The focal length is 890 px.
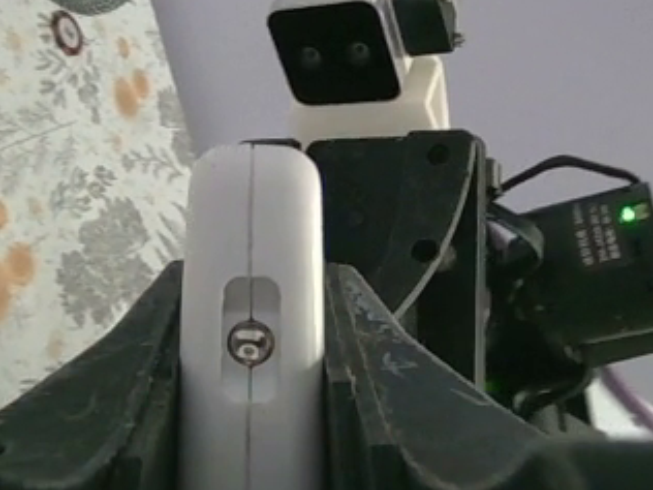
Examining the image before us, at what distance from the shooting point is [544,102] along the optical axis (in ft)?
2.775

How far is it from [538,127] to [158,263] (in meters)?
0.380

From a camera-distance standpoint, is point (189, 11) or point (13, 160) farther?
point (189, 11)

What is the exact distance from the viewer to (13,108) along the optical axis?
2.115 ft

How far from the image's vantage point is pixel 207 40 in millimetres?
919

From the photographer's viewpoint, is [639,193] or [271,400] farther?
[639,193]

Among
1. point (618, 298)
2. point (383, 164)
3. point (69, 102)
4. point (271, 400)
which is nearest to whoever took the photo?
point (271, 400)

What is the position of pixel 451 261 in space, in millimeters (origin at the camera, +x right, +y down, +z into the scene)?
(37, 4, 273)

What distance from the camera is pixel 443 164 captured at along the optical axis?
27.3 centimetres

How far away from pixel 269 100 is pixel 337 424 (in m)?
0.847

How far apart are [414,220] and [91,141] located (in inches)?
20.97

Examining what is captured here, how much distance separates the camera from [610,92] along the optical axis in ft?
2.716

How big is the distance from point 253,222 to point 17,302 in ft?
1.780

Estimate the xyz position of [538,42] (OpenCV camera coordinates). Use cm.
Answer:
(19.8, -19.1, 83.3)

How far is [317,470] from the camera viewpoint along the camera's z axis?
0.322ft

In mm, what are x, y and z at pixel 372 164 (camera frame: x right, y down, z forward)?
(15, -26, 286)

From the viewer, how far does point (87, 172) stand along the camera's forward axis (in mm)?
726

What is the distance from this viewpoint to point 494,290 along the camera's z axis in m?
0.351

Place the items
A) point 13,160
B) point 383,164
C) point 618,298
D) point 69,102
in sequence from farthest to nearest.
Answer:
point 69,102 → point 13,160 → point 618,298 → point 383,164

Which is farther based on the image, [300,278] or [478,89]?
[478,89]

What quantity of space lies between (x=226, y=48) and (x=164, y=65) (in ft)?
0.222

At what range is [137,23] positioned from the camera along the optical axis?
0.858 metres

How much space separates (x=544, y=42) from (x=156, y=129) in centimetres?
37.9
